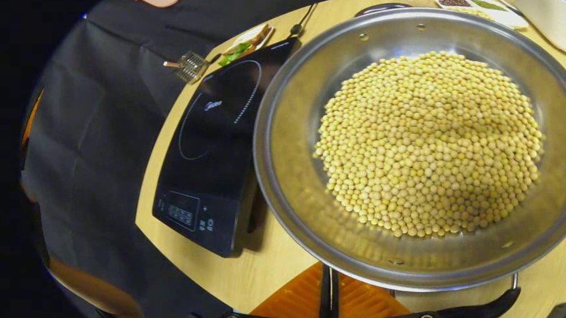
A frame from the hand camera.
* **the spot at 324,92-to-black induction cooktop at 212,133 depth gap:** 4.9 cm.
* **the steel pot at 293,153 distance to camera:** 18.8 cm.
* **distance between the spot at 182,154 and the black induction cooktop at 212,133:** 7.0 cm.
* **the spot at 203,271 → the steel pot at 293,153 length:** 22.3 cm.
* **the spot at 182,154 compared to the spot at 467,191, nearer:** The spot at 467,191.
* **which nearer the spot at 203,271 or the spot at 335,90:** The spot at 335,90.
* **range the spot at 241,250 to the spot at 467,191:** 19.6 cm.
